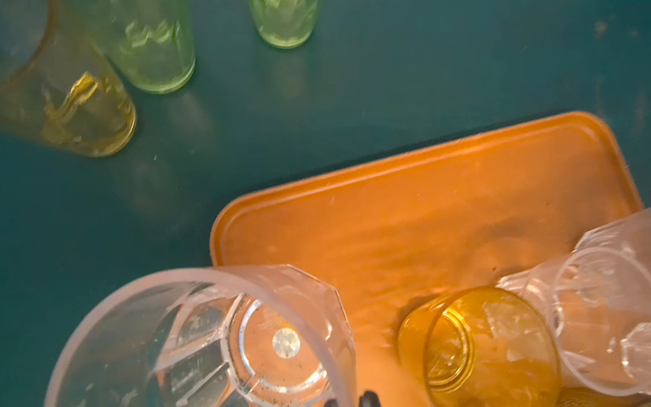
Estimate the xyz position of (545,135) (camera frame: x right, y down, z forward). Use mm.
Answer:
(214, -61, 346)

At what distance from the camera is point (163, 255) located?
0.29 metres

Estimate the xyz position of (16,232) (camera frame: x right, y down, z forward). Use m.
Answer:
(-0.228, 0.020, 0.286)

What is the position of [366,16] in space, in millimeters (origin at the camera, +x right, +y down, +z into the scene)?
(40, -169, 355)

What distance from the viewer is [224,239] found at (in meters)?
0.30

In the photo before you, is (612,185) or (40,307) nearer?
(40,307)

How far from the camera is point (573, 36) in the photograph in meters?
0.38

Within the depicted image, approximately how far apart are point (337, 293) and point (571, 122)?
0.28m

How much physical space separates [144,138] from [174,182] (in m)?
0.04

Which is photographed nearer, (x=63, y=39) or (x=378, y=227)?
(x=63, y=39)

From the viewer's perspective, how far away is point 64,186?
0.30 metres

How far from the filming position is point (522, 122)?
348mm

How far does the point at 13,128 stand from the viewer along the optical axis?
0.21 meters

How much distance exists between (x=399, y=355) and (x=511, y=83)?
0.27 meters

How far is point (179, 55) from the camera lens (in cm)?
28.8

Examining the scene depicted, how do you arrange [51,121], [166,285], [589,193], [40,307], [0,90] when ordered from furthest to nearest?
[589,193] > [40,307] > [51,121] > [0,90] > [166,285]

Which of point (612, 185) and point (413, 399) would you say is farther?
point (612, 185)

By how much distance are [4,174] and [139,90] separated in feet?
0.37

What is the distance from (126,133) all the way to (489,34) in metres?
0.35

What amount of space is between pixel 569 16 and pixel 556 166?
0.17m

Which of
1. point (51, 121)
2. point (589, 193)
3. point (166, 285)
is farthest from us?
point (589, 193)

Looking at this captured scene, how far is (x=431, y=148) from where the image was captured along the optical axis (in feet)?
1.07

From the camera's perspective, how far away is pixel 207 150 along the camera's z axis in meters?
0.31
